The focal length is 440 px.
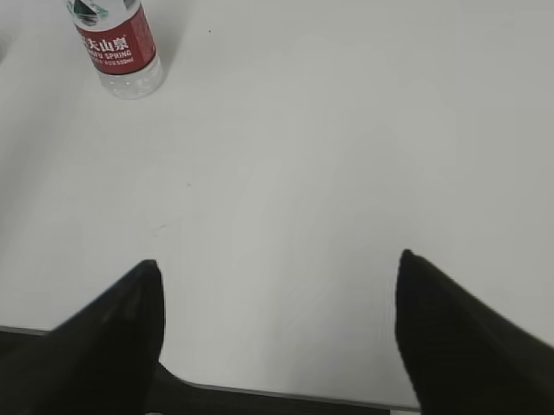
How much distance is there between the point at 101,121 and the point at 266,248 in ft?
0.721

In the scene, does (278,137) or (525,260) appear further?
(278,137)

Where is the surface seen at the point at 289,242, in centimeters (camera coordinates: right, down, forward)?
(1.0, 2.8, 35.9)

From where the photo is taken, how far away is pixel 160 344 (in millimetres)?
121

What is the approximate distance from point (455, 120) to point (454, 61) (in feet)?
0.279

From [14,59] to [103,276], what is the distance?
30.8 centimetres

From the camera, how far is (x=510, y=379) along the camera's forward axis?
6.8 centimetres

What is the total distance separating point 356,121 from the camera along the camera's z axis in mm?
423

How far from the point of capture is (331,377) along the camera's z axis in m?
0.303

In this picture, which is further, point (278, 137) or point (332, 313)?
point (278, 137)

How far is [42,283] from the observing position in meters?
0.353

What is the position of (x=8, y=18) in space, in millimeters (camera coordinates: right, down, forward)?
(-325, -229, 541)

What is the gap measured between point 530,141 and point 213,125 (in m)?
0.293

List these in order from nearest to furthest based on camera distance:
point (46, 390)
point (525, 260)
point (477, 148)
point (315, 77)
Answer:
point (46, 390) → point (525, 260) → point (477, 148) → point (315, 77)

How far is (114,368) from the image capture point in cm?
9.1

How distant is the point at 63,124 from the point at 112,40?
0.359ft

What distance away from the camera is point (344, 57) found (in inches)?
18.64

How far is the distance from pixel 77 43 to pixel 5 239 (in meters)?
0.252

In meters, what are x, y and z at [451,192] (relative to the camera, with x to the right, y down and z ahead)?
(0.148, -0.013, 0.375)

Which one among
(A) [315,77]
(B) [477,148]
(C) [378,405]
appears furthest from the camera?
(A) [315,77]

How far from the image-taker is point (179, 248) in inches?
14.23

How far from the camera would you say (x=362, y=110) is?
0.432 m
